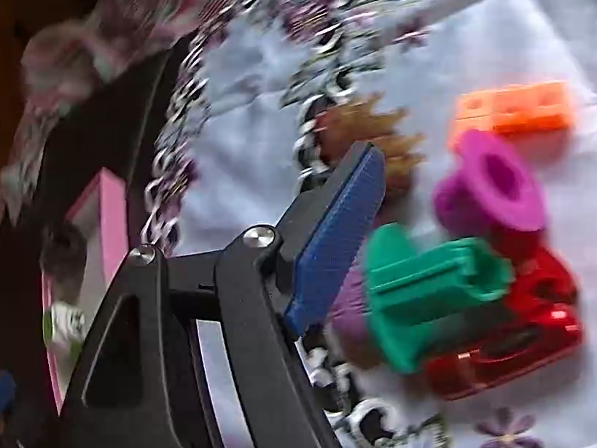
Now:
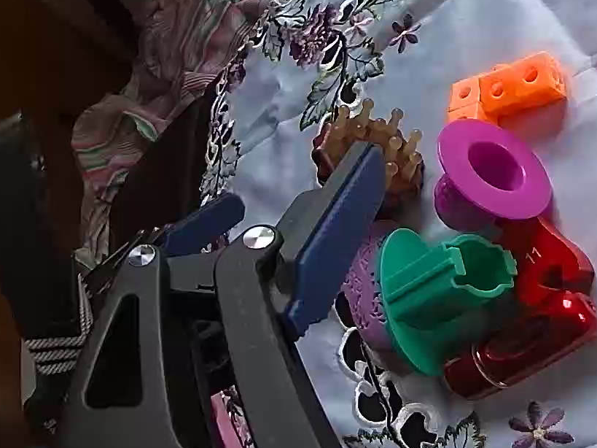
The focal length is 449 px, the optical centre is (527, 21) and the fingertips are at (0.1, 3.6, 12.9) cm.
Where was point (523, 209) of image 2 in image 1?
[527, 223]
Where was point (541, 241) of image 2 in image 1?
[536, 254]
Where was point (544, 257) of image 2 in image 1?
[540, 269]
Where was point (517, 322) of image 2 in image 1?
[502, 328]
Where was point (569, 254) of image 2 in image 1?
[562, 270]
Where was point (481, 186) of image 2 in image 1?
[491, 196]
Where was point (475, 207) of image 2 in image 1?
[483, 214]
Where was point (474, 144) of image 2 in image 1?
[484, 155]
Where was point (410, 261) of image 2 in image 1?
[404, 256]
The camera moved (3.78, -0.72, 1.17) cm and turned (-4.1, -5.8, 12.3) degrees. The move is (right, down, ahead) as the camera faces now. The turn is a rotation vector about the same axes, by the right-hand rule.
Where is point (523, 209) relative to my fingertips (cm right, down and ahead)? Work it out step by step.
In image 1: (527, 223)
Lens distortion: noticeable, but triangulation still works here
With the camera's turn undone = (527, 223) rotated by (4.1, 5.8, -12.3) degrees = (611, 178)
Parallax in x = 611 - 523 = 88 px
Pixels from centre = 611 - 527 = 84 px
Depth = (focal length * move right - pixels from centre * move ahead) / parallax = (449 * 3.78 - 84 * 1.17) / 88 = (1697.22 - 98.28) / 88 = 1598.94 / 88 = 18.2 cm
Right of the camera ~ -0.2 cm
Down from the camera ~ 8.1 cm
From the fingertips = (right, down, depth) - fingertips = (-0.2, 8.1, 18.2) - (0.1, 3.6, 12.9) = (-0.3, 4.5, 5.3) cm
Between the fingers? no
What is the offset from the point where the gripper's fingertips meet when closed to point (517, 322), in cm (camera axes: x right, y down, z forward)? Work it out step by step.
In image 1: (502, 328)
Lens distortion: too large to triangulate
Depth ~ 14.9 cm
Right of the camera ~ -0.4 cm
Down from the camera ~ 11.9 cm
From the fingertips = (right, down, depth) - fingertips = (-0.4, 11.9, 14.9) - (0.1, 3.6, 12.9) = (-0.5, 8.3, 2.0) cm
Between the fingers? no
